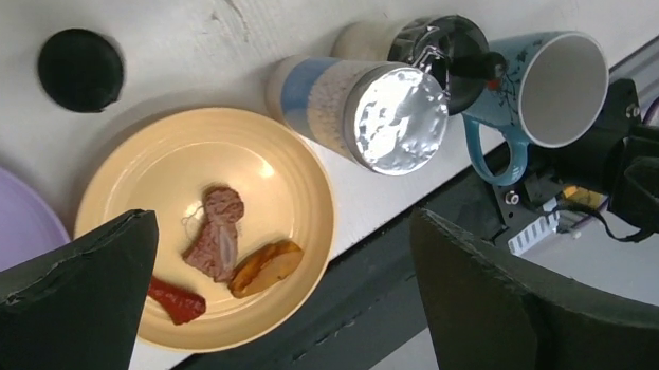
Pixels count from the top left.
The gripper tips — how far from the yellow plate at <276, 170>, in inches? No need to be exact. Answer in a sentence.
The distance separating the yellow plate at <276, 170> from the fingertips is 9 inches.

